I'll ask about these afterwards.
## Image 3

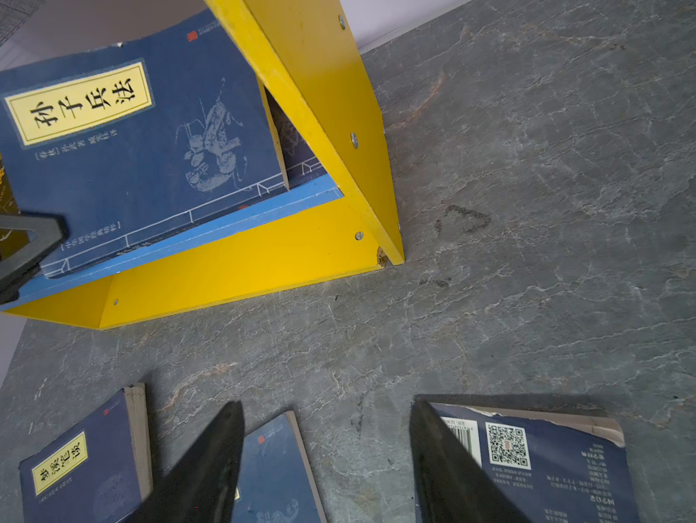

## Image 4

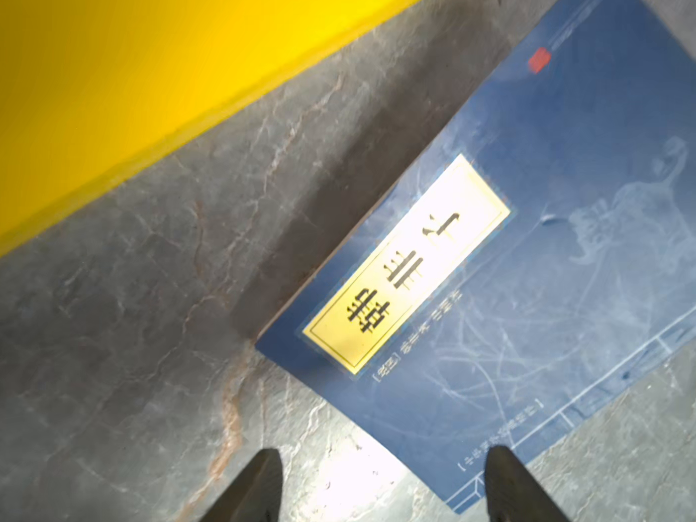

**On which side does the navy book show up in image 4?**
right

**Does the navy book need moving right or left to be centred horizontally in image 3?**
right

